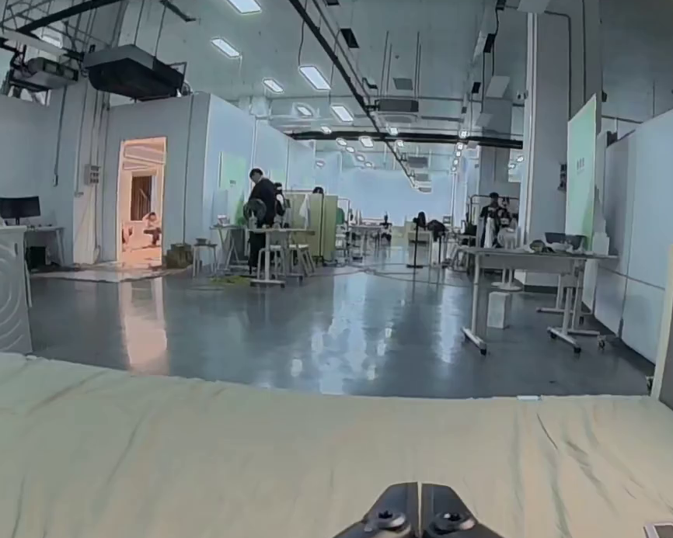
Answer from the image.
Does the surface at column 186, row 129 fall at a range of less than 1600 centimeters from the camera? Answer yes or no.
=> yes
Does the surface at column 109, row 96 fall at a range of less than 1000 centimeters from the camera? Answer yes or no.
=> yes
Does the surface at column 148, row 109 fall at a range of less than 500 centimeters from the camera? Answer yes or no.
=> no
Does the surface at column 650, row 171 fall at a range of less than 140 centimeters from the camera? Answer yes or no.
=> no
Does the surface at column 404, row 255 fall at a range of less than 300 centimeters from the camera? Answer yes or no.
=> no
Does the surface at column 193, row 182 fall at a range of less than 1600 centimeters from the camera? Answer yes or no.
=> yes
